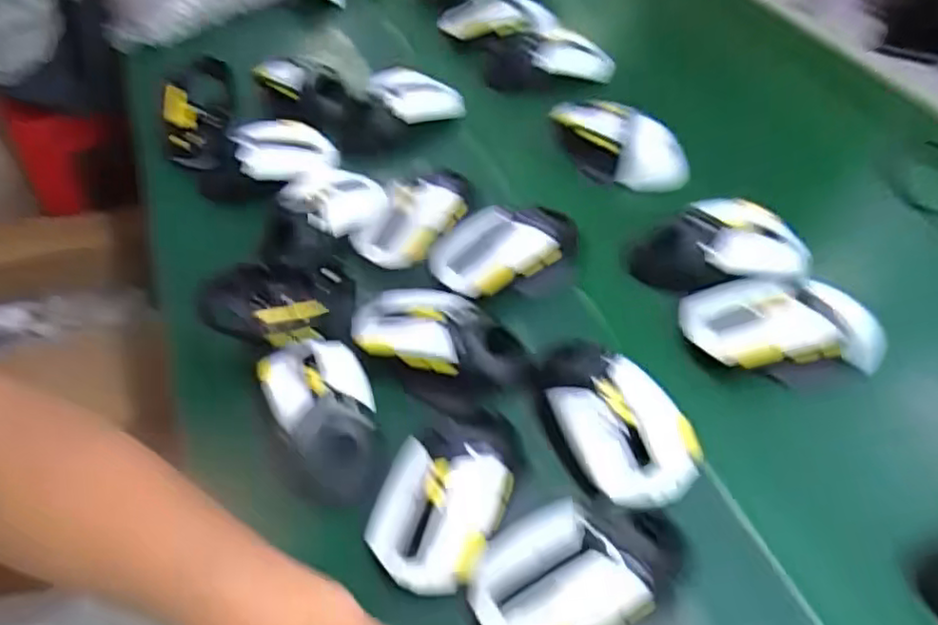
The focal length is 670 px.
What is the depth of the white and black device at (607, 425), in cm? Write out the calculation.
Endpoints: (551, 350), (674, 502)
Physical size ≈ 11.6 cm
Size in the image = √((674 - 551)² + (502 - 350)²) = 196 px
Depth = focal length · physical size / size in the image = 670 · 11.6 / 196 = 39.7 cm
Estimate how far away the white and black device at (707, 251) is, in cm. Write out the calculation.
Endpoints: (627, 264), (803, 242)
Physical size ≈ 13.1 cm
Size in the image = √((803 - 627)² + (264 - 242)²) = 177 px
Depth = focal length · physical size / size in the image = 670 · 13.1 / 177 = 49.6 cm
